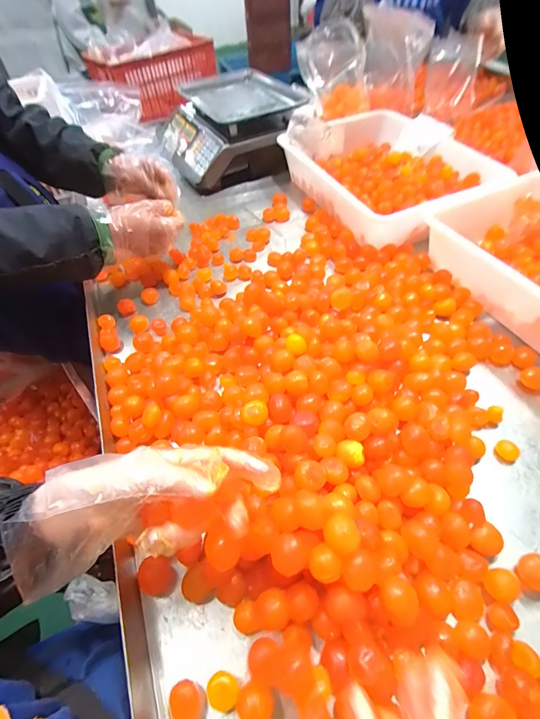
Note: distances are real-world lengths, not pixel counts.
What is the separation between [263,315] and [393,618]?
395mm

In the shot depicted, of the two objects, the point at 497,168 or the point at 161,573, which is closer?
the point at 161,573

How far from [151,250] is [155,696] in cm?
57.2

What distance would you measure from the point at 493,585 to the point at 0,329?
2.820 feet

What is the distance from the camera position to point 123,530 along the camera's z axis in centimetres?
26.6

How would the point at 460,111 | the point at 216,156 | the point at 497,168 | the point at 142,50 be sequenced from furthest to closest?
the point at 142,50 > the point at 460,111 > the point at 216,156 > the point at 497,168

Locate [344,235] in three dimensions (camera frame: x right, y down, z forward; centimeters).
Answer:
(14.7, -24.6, 67.4)

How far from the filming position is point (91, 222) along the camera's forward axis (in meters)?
0.499

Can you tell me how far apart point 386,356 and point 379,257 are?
0.749 ft

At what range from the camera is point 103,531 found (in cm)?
26.1

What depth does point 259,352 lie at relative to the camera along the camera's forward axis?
0.497 metres

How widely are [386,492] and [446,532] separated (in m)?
0.068

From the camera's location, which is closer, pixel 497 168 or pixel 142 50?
pixel 497 168

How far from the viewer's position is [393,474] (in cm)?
35.9

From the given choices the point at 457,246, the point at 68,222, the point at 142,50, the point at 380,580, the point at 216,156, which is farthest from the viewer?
the point at 142,50

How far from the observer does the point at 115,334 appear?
0.564 m

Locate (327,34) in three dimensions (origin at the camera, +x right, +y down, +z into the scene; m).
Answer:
(0.134, -0.755, 0.790)

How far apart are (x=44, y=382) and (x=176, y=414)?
2.141 feet

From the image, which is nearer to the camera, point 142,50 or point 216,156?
point 216,156

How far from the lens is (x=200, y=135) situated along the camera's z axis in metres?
0.854

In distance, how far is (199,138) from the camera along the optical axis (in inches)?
33.62

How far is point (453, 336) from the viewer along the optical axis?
1.639 ft

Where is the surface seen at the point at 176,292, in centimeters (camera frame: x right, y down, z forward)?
(-17.3, -12.4, 63.0)
